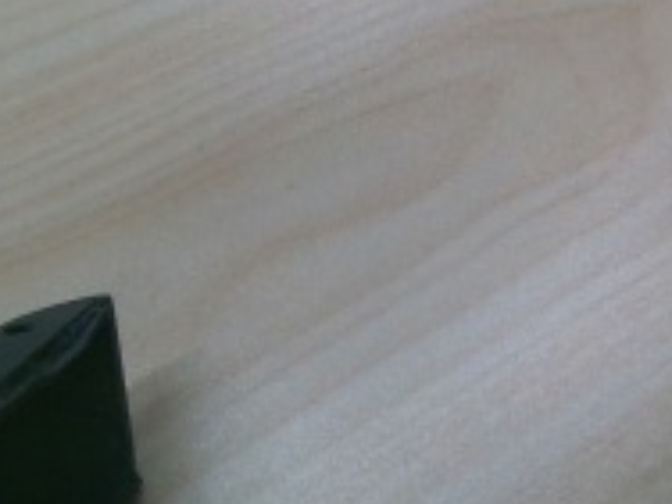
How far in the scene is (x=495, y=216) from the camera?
0.372ft

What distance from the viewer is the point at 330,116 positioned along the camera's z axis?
12.5cm

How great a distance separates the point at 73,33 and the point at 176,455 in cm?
7.8

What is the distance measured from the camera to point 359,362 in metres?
0.105

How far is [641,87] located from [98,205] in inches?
3.44

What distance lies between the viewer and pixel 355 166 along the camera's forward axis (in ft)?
0.395

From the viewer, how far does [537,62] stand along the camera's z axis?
4.97 inches

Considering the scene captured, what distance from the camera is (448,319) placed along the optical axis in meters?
0.107

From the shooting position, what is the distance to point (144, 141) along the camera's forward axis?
127 mm

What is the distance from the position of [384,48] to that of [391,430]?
0.214 feet

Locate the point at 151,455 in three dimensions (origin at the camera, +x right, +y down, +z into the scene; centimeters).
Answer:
(-2.3, 2.6, 10.2)

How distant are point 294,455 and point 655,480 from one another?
46 millimetres

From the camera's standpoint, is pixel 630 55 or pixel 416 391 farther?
pixel 630 55

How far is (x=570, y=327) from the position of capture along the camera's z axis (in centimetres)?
10.4

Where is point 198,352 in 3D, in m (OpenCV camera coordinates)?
(-0.018, 0.014, 0.109)

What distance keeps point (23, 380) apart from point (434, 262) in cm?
5.9

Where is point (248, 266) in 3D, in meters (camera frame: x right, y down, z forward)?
(-0.012, 0.002, 0.114)

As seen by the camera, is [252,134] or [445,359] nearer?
[445,359]

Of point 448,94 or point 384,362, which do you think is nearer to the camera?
point 384,362

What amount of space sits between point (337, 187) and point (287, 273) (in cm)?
1.6

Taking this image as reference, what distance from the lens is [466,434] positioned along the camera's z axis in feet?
0.324
